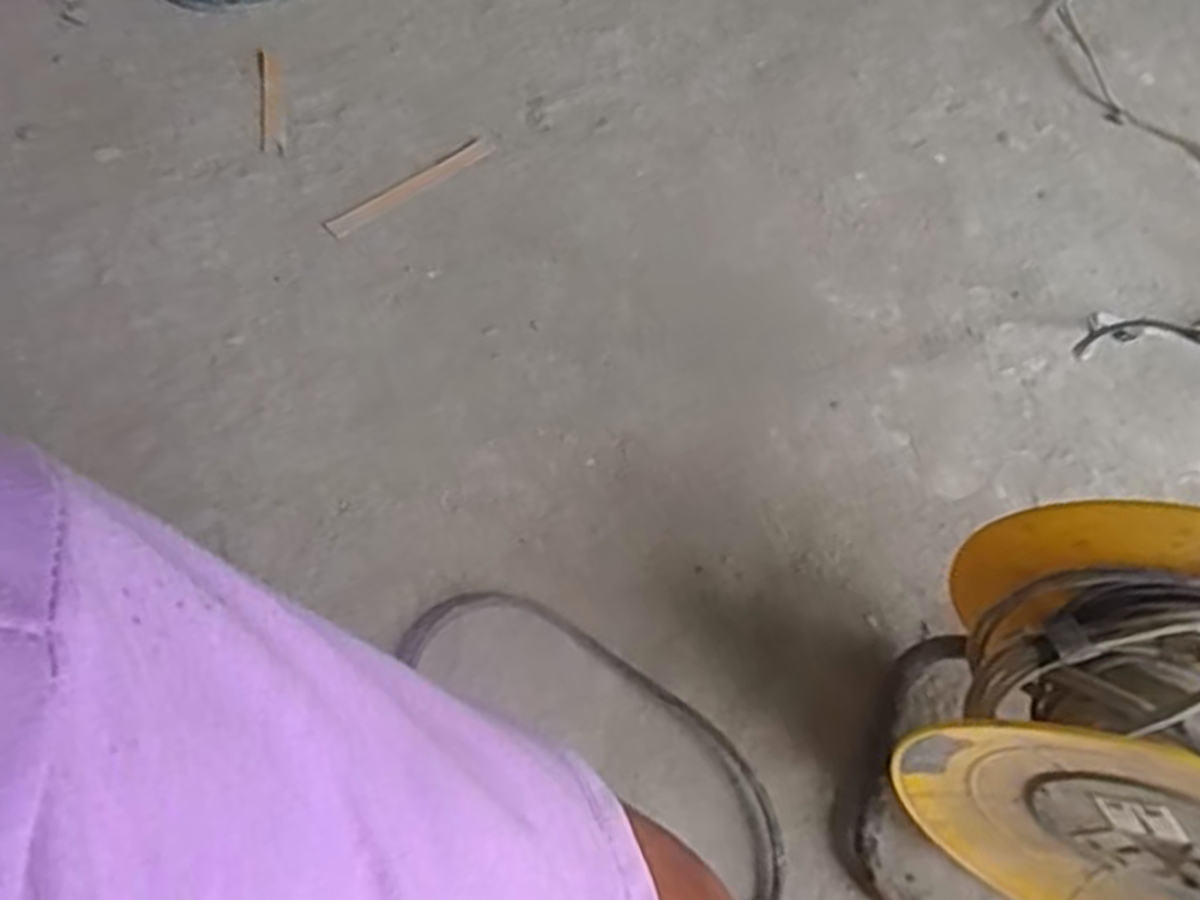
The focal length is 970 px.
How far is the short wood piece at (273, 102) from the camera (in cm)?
125.6
